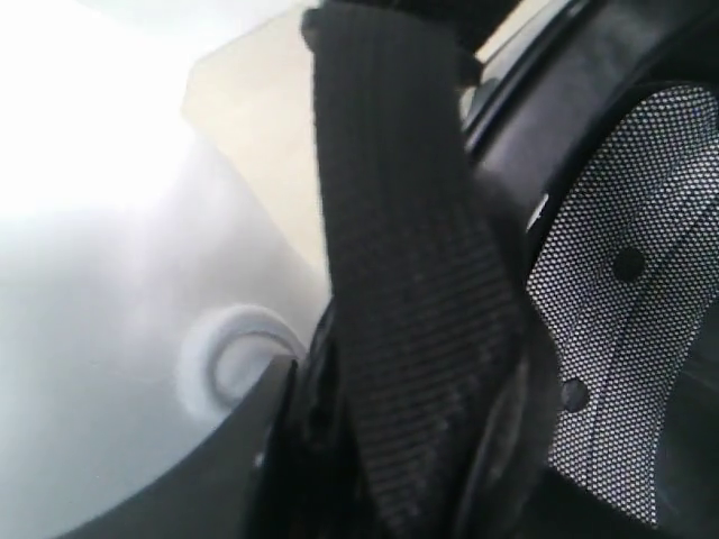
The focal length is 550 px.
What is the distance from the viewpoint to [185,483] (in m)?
0.07

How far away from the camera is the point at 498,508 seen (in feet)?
0.21

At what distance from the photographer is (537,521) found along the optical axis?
0.202ft

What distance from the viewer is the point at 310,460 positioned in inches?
3.29

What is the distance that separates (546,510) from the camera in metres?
0.06

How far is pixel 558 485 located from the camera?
70 millimetres

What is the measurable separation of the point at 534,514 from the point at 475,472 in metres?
0.01

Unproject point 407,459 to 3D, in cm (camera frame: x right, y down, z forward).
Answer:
(0.6, 2.7, 7.0)

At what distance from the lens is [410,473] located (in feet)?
0.23

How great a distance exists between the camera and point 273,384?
100 millimetres

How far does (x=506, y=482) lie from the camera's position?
0.07 m

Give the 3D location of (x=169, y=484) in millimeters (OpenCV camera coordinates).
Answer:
(-24, 30, 71)

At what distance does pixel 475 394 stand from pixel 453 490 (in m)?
0.01

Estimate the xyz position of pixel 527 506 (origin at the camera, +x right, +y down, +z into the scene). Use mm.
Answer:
(20, 30, 65)
